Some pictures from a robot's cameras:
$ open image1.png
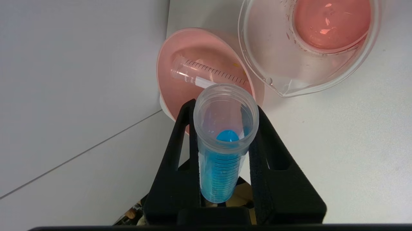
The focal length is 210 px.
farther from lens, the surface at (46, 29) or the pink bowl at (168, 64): The pink bowl at (168, 64).
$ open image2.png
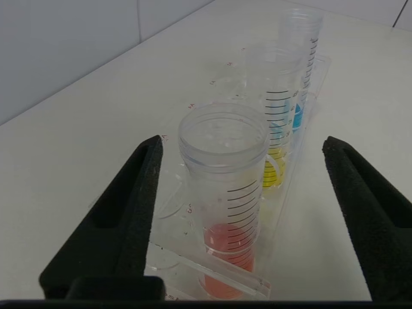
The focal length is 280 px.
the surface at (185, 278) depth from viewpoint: 17 centimetres.
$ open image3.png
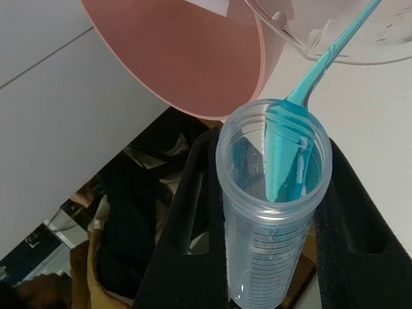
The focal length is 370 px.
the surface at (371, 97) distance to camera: 24 centimetres.
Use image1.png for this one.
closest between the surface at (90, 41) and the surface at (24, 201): The surface at (90, 41).
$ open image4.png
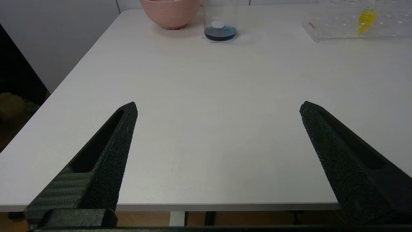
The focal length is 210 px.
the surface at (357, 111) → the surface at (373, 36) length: 25 centimetres.
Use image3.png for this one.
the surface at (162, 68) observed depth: 27 centimetres.
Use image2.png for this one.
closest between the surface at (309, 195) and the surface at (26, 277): The surface at (26, 277).
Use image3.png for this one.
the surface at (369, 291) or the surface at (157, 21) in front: The surface at (369, 291).
